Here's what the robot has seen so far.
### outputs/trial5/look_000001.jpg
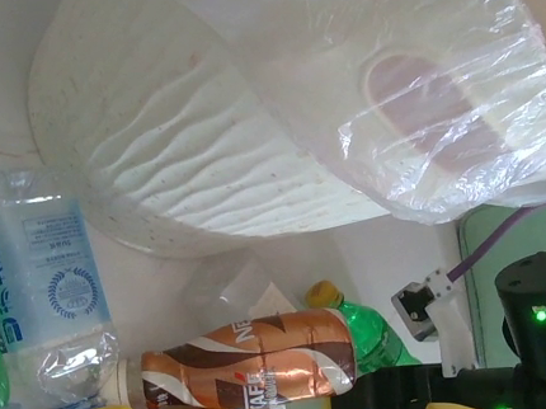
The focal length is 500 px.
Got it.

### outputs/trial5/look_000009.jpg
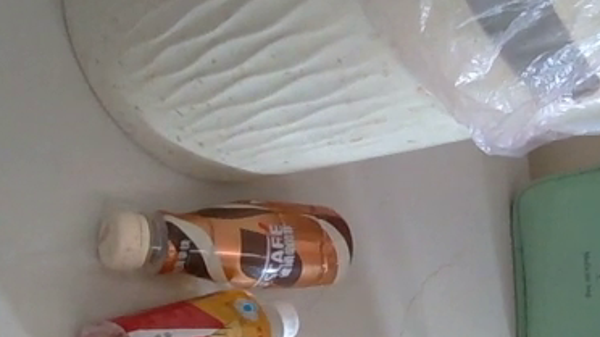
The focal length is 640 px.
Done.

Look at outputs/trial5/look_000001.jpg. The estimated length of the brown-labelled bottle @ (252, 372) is 13.5cm.
